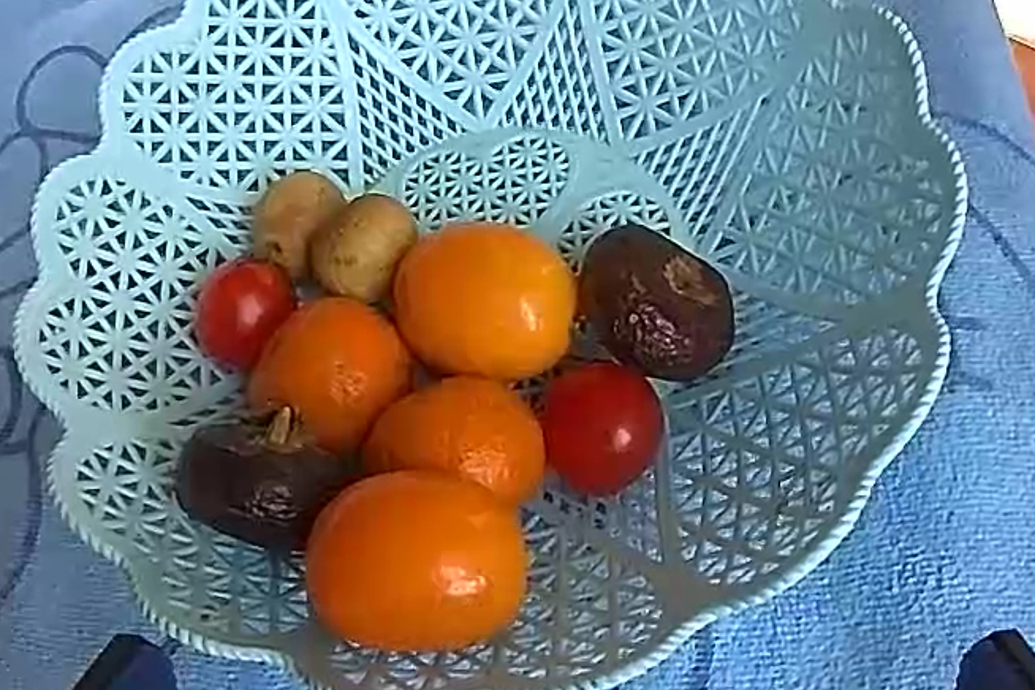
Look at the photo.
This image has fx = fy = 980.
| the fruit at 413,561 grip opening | 1.6 inches |
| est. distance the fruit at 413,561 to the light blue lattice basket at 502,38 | 6.4 inches |
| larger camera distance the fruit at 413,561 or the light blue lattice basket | the light blue lattice basket |
